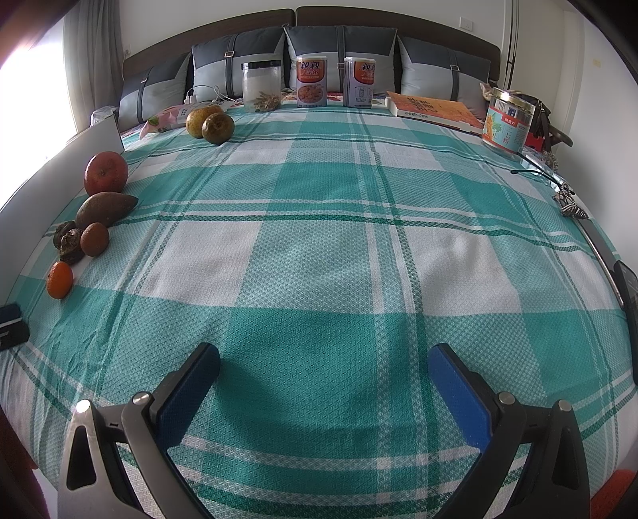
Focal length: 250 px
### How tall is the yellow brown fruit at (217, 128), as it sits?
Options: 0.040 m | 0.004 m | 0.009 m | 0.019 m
0.040 m

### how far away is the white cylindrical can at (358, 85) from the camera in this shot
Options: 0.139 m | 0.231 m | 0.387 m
0.387 m

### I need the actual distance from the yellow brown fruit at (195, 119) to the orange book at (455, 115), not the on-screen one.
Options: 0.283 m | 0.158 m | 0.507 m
0.507 m

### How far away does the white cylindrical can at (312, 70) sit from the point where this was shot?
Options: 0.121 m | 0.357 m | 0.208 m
0.357 m

